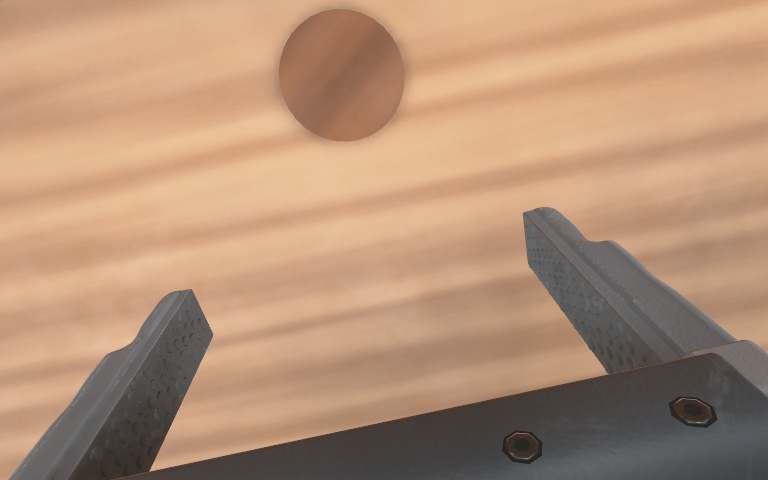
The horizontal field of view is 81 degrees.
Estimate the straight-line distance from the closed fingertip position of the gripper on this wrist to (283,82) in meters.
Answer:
0.185

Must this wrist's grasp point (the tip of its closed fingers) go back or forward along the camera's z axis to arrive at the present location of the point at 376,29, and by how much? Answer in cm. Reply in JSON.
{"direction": "forward", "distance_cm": 12.6}

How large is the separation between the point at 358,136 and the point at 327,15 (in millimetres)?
75

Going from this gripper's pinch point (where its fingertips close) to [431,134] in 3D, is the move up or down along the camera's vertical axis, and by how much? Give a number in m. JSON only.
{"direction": "up", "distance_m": 0.084}

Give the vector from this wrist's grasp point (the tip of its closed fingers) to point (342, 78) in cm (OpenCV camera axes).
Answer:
(-1.9, -11.5, 13.7)

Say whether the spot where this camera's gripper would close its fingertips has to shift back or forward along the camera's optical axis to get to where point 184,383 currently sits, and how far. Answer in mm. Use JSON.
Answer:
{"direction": "back", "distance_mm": 19}

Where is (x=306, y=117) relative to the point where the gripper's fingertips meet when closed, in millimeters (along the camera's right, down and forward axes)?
(-43, -93, 146)

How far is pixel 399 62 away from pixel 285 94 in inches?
2.98

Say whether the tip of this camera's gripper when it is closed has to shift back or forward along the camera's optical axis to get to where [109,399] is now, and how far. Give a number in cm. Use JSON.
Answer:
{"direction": "back", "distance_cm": 4.7}

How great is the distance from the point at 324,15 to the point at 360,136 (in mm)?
76

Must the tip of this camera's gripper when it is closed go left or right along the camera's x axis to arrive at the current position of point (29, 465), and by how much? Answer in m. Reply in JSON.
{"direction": "left", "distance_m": 0.063}

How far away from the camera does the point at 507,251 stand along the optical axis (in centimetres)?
35.2

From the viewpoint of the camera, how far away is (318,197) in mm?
326

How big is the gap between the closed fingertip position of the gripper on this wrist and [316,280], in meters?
0.208

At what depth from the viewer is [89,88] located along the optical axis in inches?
11.33

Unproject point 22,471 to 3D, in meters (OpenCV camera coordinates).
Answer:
(-0.071, 0.046, 0.089)

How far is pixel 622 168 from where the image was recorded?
329 millimetres

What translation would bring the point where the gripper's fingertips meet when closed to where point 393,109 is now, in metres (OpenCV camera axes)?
(0.014, -0.098, 0.147)

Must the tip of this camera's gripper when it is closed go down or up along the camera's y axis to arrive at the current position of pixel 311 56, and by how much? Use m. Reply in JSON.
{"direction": "up", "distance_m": 0.127}

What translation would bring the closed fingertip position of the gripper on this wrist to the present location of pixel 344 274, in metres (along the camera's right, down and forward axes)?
(-0.023, 0.015, 0.201)
